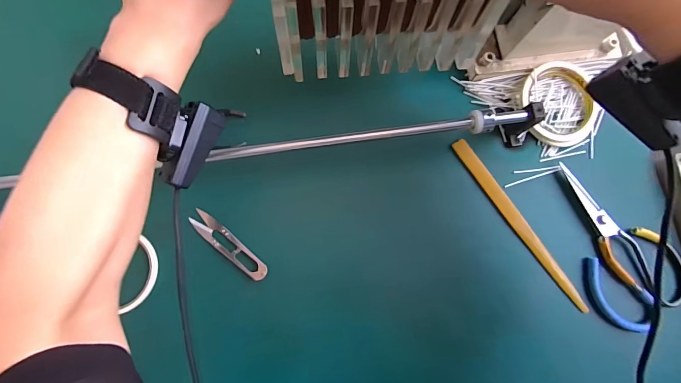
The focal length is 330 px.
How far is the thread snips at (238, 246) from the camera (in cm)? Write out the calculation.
Edges: (189, 217), (262, 280)
Real span ~ 10.3 cm
Span in pixels = sqrt((262 - 189)**2 + (280 - 217)**2) = 96 px
Distance from the camera = focal length * real span / span in pixels = 330 * 10.3 / 96 = 35.4 cm
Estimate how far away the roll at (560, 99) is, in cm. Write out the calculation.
Edges: (559, 61), (559, 147)
Real span ~ 9.9 cm
Span in pixels = 147 - 61 = 86 px
Distance from the camera = focal length * real span / span in pixels = 330 * 9.9 / 86 = 38.0 cm
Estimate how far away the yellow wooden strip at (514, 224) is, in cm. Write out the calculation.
Edges: (455, 141), (585, 313)
Real span ~ 23.9 cm
Span in pixels = sqrt((585 - 455)**2 + (313 - 141)**2) = 216 px
Distance from the camera = focal length * real span / span in pixels = 330 * 23.9 / 216 = 36.5 cm
